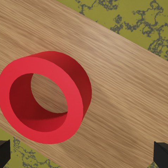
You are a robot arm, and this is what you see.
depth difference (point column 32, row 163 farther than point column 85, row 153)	42 millimetres
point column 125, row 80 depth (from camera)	196 millimetres
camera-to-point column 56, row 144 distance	258 millimetres
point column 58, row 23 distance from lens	193 millimetres
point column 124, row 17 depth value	175 millimetres
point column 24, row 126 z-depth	198 millimetres
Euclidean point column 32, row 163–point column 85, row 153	114 millimetres
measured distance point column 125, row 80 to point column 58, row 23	109 millimetres
